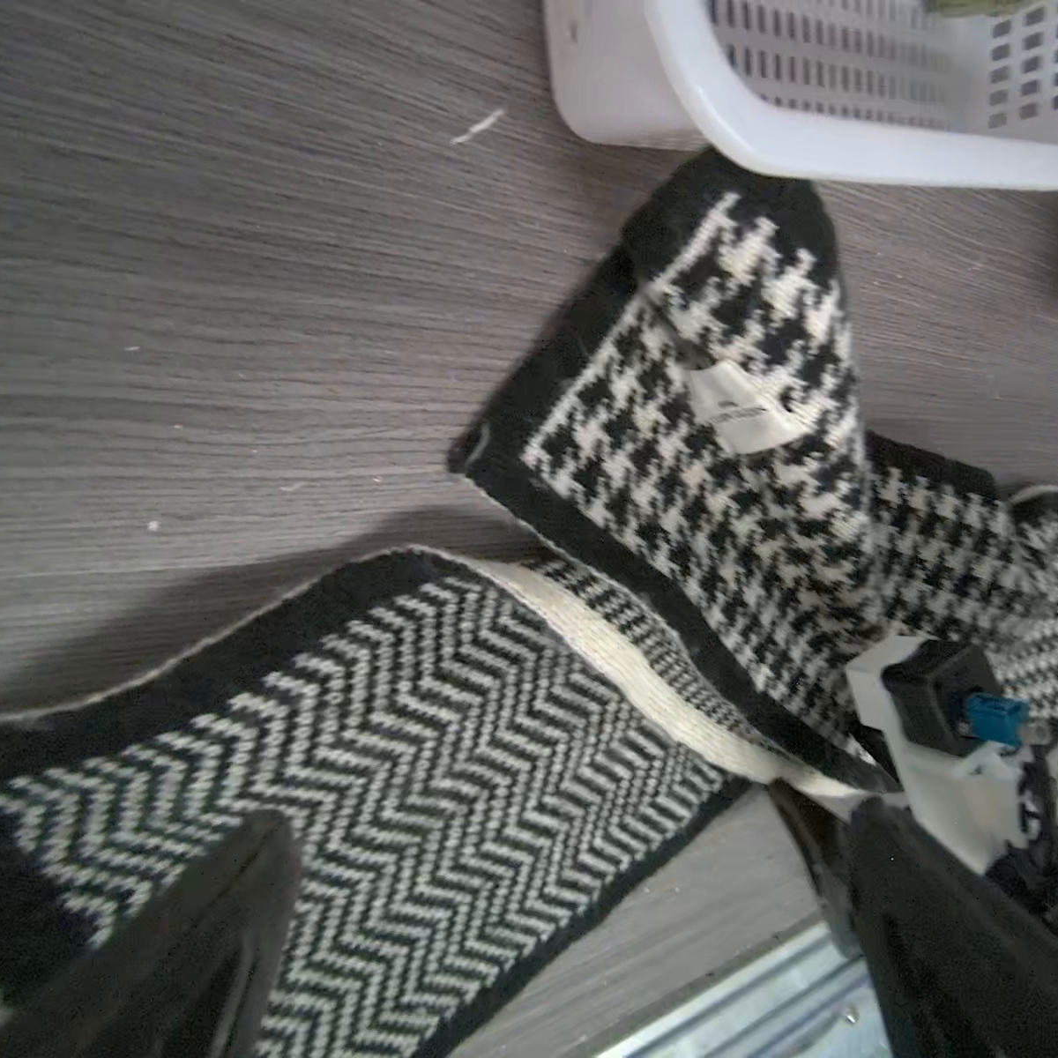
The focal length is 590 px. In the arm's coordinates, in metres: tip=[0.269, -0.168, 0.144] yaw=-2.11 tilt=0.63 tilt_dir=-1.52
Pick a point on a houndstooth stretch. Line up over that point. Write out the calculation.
Houndstooth stretch: at (719, 430)
Going straight down, the gripper lands at: (369, 630)
Offset right in the image: about 0.145 m
Offset up in the image: about 0.062 m
Image right, in the arm's axes = (cos(yaw), sin(yaw)) = (cos(-2.11), sin(-2.11)) = (-0.513, -0.858)
Image up, in the arm's axes = (-sin(yaw), cos(yaw)) = (0.858, -0.513)
Move = offset right * image right + offset up * image up = 0.145 * (-0.513, -0.858) + 0.062 * (0.858, -0.513) = (-0.021, -0.156) m
New position = tip + move = (0.269, -0.168) + (-0.021, -0.156) = (0.248, -0.324) m
Length of the move = sqrt((-0.021)^2 + (-0.156)^2) = 0.157 m
Already lined up (within 0.02 m)? 0.157 >= 0.02, so no
